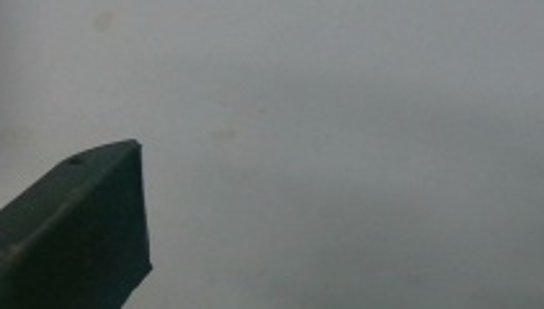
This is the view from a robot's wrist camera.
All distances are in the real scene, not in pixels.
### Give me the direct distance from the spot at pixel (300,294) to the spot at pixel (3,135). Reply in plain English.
95mm

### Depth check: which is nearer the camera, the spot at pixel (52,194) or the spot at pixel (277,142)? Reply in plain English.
The spot at pixel (52,194) is the nearer one.

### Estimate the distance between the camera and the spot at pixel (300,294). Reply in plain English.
130mm or so.

